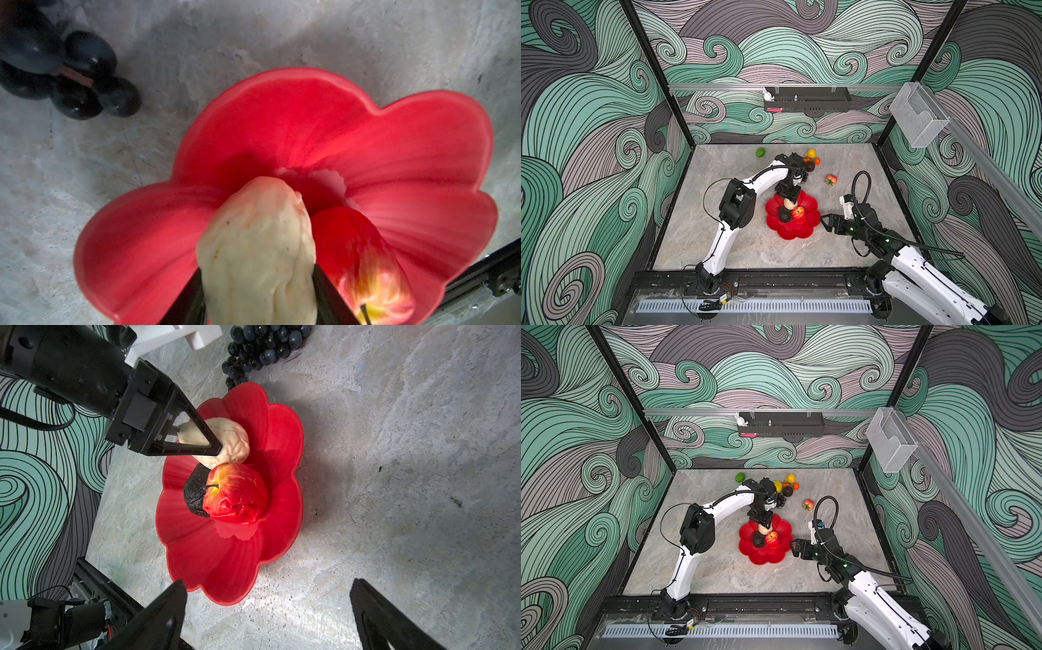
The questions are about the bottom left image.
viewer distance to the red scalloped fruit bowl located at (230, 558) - 230 millimetres.
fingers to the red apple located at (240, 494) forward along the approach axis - 108 millimetres.
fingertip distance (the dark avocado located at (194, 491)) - 188 millimetres.
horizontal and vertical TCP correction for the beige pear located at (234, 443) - Left 39 millimetres; up 32 millimetres.
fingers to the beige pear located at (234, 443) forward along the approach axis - 154 millimetres.
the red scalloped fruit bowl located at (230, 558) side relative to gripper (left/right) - Left.
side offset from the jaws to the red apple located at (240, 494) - Left 28 millimetres.
